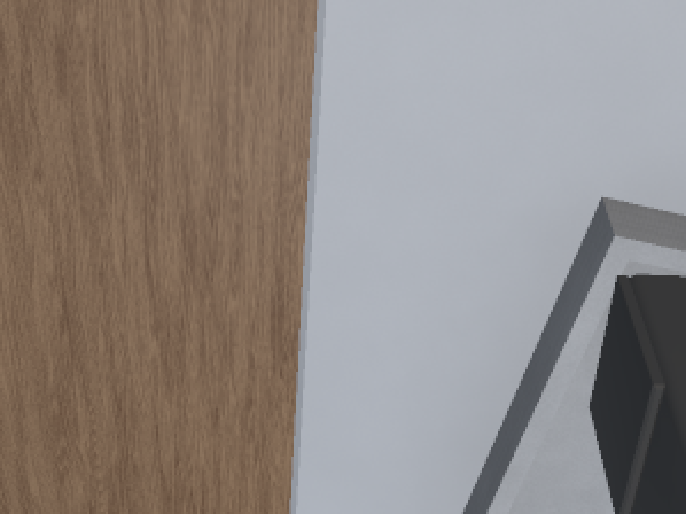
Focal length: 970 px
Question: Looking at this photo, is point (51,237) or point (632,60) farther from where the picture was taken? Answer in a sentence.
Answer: My answer is point (51,237).

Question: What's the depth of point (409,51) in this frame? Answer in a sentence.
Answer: The depth is 21.6 cm.

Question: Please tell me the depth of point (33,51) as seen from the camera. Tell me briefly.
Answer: Looks like 119.7 cm.

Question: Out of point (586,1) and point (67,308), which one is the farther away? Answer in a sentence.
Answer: Point (67,308) sits farther back.

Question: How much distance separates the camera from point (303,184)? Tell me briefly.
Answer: Somewhere near 128.4 cm.

